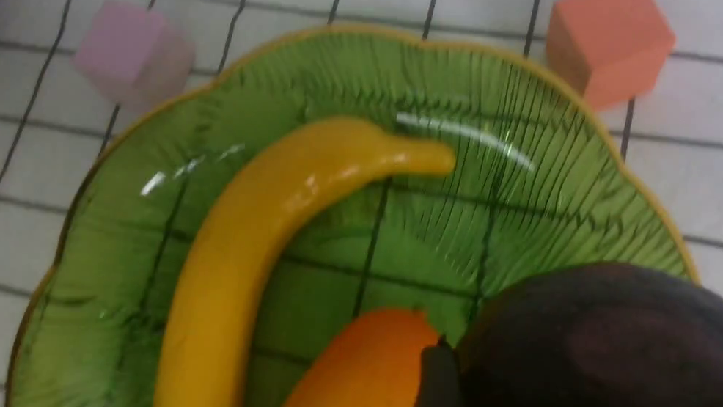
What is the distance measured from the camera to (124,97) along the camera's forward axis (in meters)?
0.329

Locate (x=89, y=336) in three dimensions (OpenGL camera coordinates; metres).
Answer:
(-0.117, -0.057, -0.285)

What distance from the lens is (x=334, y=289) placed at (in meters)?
0.283

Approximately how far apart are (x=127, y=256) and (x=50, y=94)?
0.129m

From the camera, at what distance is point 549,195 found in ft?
0.864

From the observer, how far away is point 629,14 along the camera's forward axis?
26.6cm

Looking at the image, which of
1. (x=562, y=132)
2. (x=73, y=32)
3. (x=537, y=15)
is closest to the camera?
(x=562, y=132)

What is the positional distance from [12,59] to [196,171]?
16.3 centimetres

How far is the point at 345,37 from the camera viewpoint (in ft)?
0.939

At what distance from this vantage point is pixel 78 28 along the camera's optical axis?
1.234ft

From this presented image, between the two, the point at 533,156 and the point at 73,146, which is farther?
the point at 73,146

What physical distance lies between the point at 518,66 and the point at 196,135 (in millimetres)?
138

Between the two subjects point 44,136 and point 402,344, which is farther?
point 44,136

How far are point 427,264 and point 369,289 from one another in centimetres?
2.7

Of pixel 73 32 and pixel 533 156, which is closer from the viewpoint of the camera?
pixel 533 156

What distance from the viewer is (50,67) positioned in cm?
37.2

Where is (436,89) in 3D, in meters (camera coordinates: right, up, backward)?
(0.030, 0.046, -0.267)

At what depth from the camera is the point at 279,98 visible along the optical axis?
284 mm

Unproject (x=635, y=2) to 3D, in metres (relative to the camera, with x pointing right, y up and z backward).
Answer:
(0.108, 0.079, -0.268)

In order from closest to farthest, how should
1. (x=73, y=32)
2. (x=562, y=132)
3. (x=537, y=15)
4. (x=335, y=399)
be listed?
(x=335, y=399)
(x=562, y=132)
(x=537, y=15)
(x=73, y=32)

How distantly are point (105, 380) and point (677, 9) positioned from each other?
296 millimetres

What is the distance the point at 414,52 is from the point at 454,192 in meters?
0.060

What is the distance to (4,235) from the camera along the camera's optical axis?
1.133ft
